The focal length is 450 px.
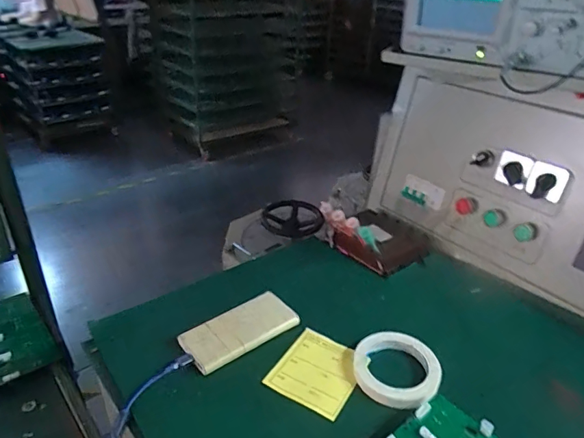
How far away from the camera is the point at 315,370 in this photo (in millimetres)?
558

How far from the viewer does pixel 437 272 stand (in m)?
0.73

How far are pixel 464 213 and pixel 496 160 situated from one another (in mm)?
97

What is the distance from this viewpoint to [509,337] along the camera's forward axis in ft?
2.05

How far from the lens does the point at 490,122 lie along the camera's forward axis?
2.362 feet

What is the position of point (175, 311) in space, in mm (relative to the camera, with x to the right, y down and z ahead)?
(-165, 131, 642)

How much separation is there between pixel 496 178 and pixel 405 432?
16.41 inches

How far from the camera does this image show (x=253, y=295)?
2.184 ft

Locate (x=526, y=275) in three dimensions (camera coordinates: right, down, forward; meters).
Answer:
(0.351, 0.085, 0.679)

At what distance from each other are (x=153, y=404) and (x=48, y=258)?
74.93 inches

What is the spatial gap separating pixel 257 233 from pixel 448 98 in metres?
0.60

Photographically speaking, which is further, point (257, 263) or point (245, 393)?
point (257, 263)

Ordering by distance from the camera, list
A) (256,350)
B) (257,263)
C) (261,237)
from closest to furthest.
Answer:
(256,350) → (257,263) → (261,237)

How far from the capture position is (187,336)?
590mm

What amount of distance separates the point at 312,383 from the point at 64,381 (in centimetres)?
50.0

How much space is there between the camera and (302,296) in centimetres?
66.7

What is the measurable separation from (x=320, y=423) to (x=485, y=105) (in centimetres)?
54.2

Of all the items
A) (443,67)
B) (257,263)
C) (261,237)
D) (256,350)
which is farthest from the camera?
(261,237)

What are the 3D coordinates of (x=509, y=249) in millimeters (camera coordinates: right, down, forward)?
(333, 47, 693)

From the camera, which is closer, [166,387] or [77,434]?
[166,387]

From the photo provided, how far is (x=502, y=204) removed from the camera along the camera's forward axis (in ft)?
2.29

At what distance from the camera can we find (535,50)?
56.7 centimetres

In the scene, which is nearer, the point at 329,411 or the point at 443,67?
the point at 329,411
